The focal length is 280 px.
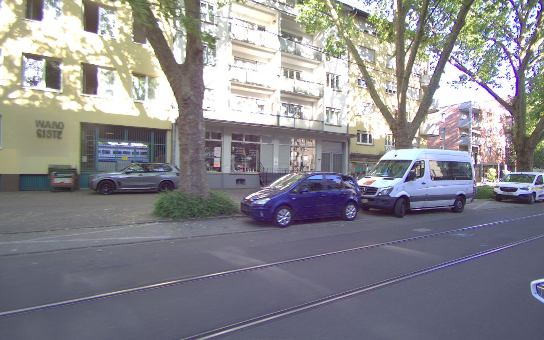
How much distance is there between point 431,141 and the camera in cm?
5357

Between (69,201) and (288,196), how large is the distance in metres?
9.50

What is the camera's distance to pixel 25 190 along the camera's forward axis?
1460 centimetres

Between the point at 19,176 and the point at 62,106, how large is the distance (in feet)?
14.3

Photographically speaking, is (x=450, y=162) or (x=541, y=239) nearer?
(x=541, y=239)

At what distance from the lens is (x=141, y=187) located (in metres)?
15.6

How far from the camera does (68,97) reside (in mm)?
16289

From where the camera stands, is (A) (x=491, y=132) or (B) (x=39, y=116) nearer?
(B) (x=39, y=116)

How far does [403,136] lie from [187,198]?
11.8 meters

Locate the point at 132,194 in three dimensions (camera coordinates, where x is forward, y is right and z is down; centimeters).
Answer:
(1431, -728, 109)

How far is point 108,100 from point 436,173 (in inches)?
725

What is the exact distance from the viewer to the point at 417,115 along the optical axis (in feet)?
50.1

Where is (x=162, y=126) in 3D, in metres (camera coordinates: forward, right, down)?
(18.73, -7.52, -2.93)

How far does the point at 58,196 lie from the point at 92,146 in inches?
213

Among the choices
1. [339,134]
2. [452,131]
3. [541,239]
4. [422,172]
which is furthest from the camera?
[452,131]

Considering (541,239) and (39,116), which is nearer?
(541,239)

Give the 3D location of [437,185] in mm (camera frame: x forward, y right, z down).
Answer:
(11399, 6698, 515)

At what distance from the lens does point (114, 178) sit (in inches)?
584

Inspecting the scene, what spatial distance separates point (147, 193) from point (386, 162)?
40.3 feet

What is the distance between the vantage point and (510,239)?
6.51m

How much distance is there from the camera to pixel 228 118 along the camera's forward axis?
1936 centimetres

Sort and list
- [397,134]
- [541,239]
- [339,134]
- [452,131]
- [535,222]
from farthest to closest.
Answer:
[452,131], [339,134], [397,134], [535,222], [541,239]

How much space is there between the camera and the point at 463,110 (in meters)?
50.9
